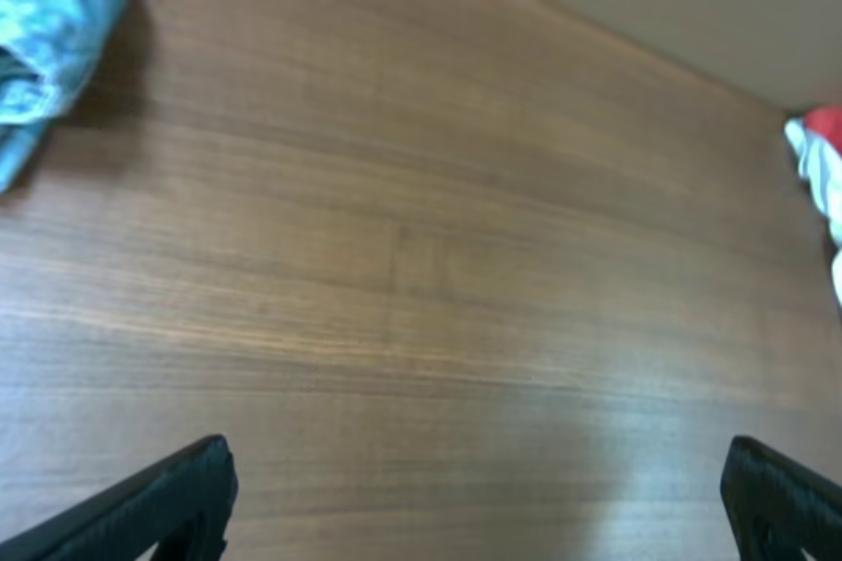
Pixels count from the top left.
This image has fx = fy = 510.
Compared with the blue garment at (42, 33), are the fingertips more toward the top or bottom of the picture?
Bottom.
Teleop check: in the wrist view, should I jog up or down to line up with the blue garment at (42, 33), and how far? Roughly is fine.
Up by 7 cm.
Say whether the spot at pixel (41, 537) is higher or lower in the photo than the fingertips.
Lower.
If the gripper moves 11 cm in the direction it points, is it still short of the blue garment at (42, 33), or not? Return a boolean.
True
